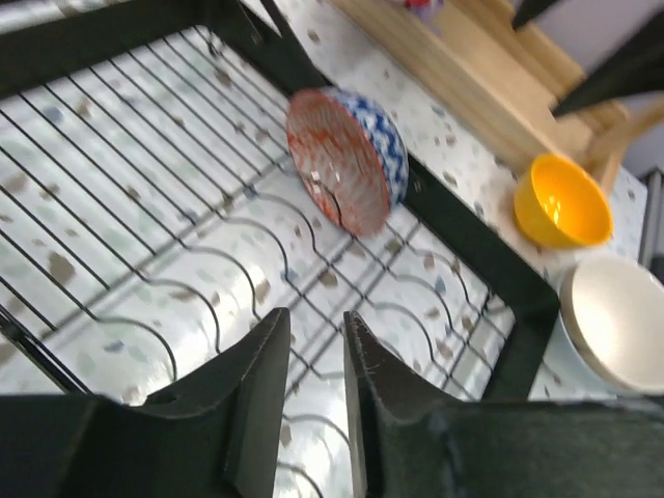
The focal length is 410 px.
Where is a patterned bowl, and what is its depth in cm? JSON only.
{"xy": [349, 153], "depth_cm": 28.3}
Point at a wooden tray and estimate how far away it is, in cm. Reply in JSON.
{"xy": [499, 77], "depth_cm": 58.1}
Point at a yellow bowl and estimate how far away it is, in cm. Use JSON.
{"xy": [561, 206], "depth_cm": 46.3}
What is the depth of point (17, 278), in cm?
25.0
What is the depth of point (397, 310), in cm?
34.9
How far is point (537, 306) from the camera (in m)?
0.347
